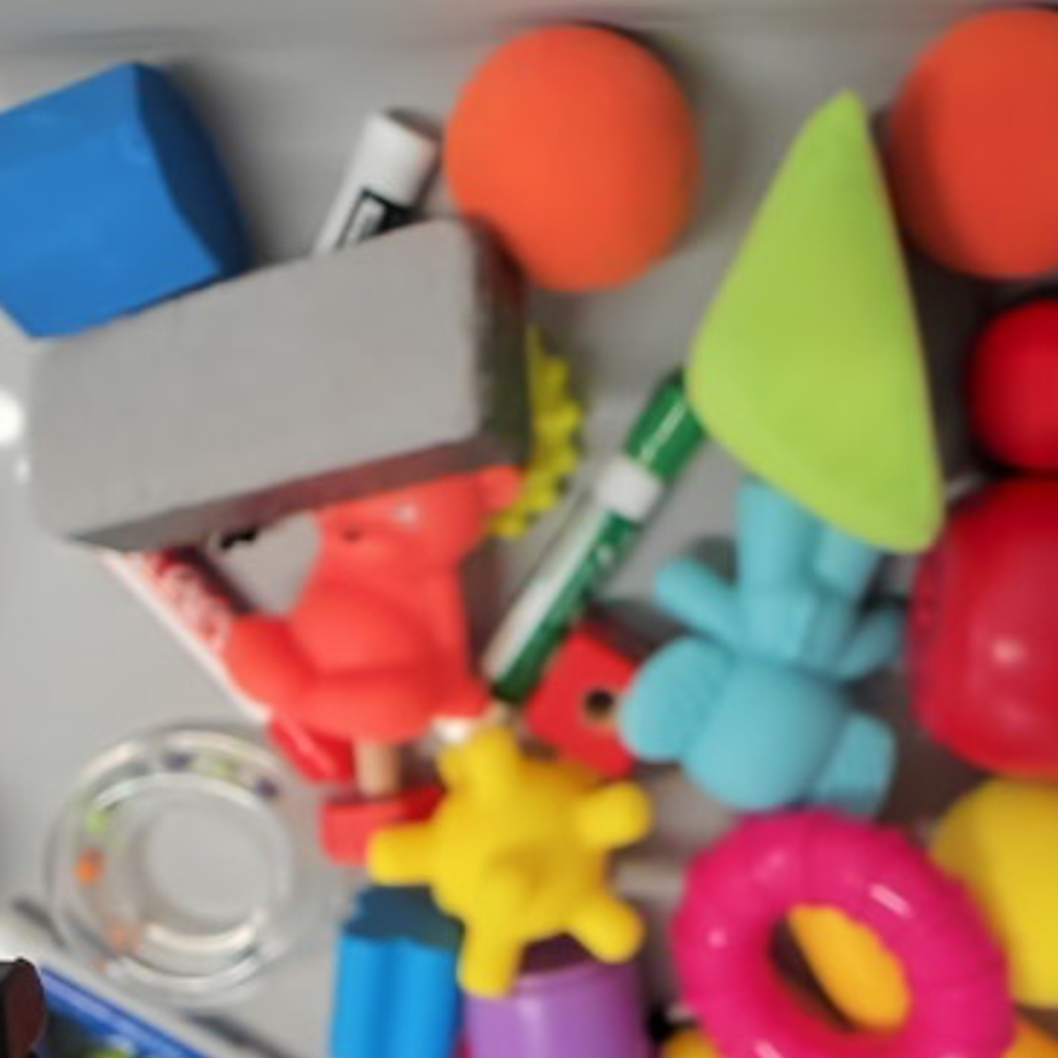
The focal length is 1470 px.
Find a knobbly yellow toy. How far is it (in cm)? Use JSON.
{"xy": [521, 835], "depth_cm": 38.1}
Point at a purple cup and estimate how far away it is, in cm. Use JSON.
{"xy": [559, 1053], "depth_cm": 39.5}
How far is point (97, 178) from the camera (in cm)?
33.6
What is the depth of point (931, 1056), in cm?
37.6
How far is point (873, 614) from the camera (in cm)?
39.5
